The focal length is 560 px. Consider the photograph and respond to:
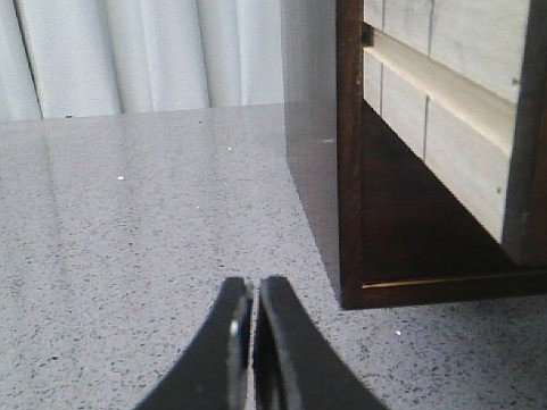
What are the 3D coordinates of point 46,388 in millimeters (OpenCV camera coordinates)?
(-106, 85, 267)

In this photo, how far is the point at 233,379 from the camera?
0.257 feet

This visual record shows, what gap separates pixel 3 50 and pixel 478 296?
66.4 centimetres

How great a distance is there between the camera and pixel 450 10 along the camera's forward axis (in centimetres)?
15.5

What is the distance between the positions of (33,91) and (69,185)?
1.004 feet

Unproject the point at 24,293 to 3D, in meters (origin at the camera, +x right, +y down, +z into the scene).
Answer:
(-0.152, 0.054, 0.346)

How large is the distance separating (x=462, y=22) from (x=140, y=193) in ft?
1.251

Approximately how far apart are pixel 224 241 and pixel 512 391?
0.205m

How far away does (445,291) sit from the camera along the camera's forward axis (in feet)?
1.019

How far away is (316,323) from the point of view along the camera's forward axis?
303 mm

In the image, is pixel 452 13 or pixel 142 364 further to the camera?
pixel 142 364

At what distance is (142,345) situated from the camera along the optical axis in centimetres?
29.3

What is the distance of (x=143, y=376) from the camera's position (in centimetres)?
27.2

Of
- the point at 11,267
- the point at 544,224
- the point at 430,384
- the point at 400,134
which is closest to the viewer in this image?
the point at 544,224

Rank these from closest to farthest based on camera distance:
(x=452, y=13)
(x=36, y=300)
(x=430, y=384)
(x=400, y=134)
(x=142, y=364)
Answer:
(x=452, y=13) < (x=400, y=134) < (x=430, y=384) < (x=142, y=364) < (x=36, y=300)

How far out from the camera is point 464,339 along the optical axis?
28.6 centimetres

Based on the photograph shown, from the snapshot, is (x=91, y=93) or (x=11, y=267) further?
(x=91, y=93)

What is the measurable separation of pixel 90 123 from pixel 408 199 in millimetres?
545

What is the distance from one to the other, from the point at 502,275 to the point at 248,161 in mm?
293

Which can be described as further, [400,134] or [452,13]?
[400,134]

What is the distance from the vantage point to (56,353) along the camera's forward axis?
29.0 centimetres

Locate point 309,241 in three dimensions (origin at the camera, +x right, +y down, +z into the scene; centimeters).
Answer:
(2.5, 2.5, 38.9)

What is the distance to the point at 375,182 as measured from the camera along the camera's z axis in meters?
0.283
